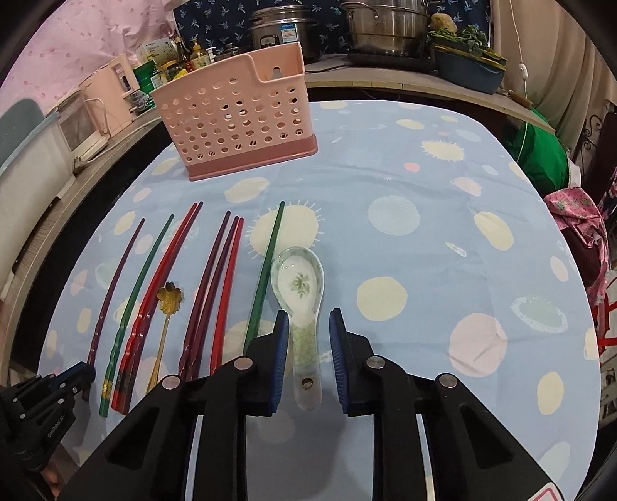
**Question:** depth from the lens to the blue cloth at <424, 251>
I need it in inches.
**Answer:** The blue cloth at <424, 251> has a depth from the camera of 6.8 in.

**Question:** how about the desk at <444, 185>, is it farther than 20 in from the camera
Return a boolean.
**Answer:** false

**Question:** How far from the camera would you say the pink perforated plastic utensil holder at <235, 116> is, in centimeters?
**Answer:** Seen from the camera, the pink perforated plastic utensil holder at <235, 116> lies at a depth of 22.7 cm.

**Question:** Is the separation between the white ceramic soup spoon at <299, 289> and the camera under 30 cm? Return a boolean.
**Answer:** true

